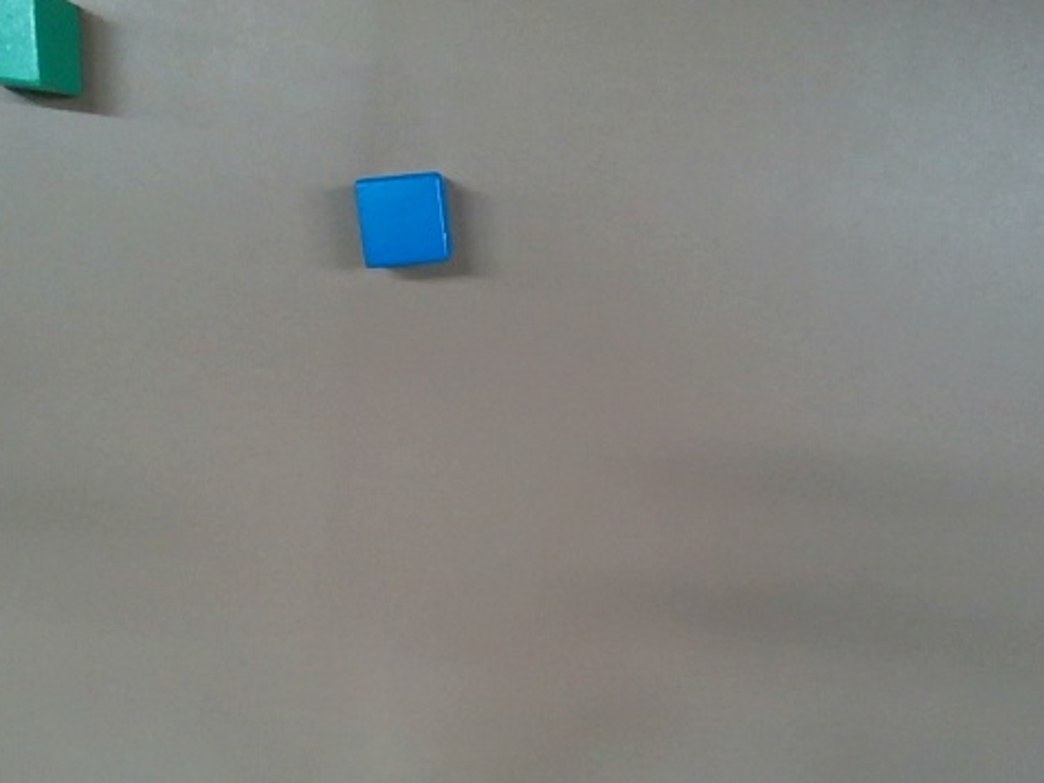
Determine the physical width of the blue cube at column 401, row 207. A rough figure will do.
5 centimeters
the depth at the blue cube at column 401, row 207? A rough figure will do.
48 centimeters
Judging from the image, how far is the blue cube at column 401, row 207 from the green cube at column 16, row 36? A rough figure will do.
22 centimeters
